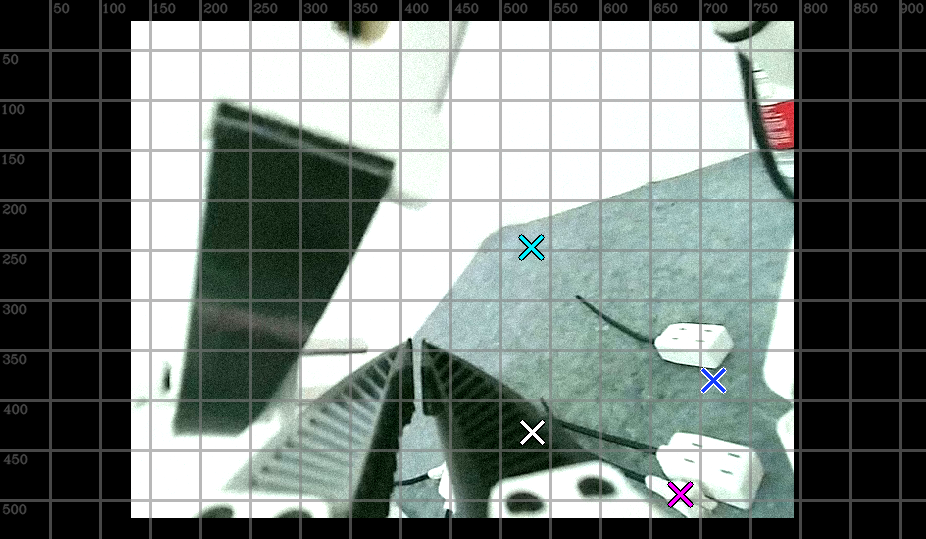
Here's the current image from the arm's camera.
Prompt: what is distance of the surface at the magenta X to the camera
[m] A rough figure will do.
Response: Estimated at 0.28 m.

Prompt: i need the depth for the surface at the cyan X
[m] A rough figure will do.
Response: Around 0.73 m.

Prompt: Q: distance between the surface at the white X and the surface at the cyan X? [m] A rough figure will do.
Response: About 0.65 m, straight-line.

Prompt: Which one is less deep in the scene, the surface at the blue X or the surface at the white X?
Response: the surface at the white X

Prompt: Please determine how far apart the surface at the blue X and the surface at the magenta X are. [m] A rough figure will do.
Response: About 0.10 m.

